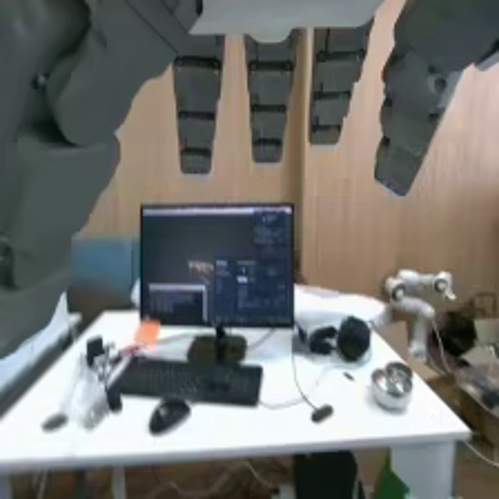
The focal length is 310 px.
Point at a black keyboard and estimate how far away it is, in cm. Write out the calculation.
Pixel: (219, 384)
Edge pixels: (124, 376), (259, 386)
Apparent span = sqrt((259 - 124)^2 + (386 - 376)^2) = 135 px
Real span: about 41.4 cm
Distance = focal length * real span / apparent span = 310 * 41.4 / 135 = 95.1 cm
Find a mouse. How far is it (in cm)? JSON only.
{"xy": [168, 415], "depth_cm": 76.2}
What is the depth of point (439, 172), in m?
2.665
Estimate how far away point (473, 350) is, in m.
2.217
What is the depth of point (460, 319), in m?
2.695
